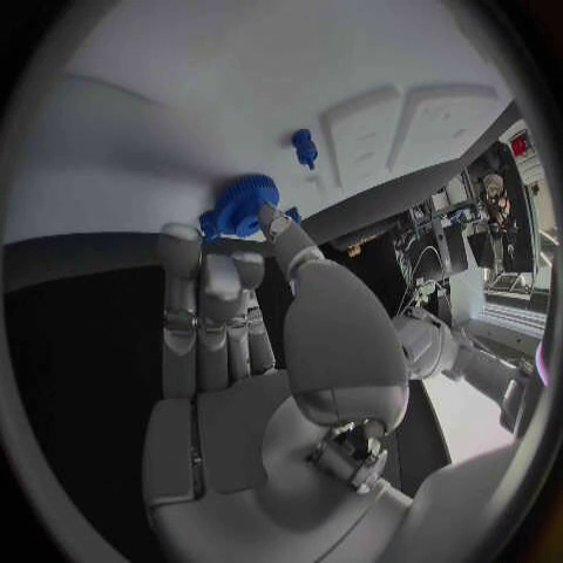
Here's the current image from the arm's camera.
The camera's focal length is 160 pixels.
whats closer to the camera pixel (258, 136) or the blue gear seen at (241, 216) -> pixel (258, 136)
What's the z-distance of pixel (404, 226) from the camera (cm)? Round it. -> 100
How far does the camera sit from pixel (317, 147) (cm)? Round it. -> 10
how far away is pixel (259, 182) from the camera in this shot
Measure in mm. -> 112
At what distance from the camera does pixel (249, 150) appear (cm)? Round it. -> 9
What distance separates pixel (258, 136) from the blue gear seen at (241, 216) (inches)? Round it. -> 2
